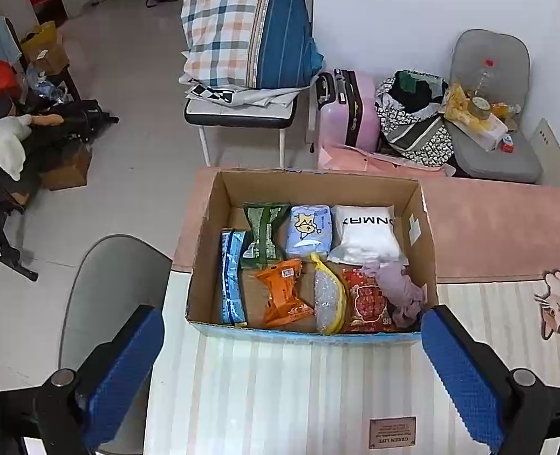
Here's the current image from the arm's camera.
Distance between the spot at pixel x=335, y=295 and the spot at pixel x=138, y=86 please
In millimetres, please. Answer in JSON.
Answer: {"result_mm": 2216}
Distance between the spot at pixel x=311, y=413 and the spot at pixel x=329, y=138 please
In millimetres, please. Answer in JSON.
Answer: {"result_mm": 982}
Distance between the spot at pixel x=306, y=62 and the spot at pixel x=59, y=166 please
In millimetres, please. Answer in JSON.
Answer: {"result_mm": 1434}
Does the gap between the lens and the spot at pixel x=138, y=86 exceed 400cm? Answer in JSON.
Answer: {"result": false}
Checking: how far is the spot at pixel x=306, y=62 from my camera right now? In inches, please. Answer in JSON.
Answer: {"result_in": 43.7}
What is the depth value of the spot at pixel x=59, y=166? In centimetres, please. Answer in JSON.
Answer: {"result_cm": 153.4}
